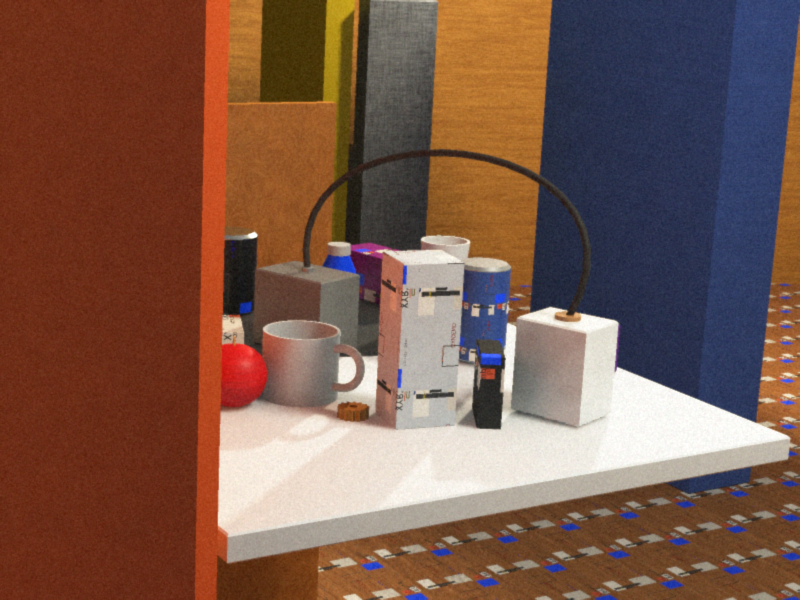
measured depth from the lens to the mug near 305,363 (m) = 1.66
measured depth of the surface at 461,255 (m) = 2.04
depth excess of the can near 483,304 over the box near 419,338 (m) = 0.25
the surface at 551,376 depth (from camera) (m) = 1.65
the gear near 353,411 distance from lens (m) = 1.63
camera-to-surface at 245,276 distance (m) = 2.03
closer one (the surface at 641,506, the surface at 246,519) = surface at 246,519
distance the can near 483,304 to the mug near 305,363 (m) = 0.28
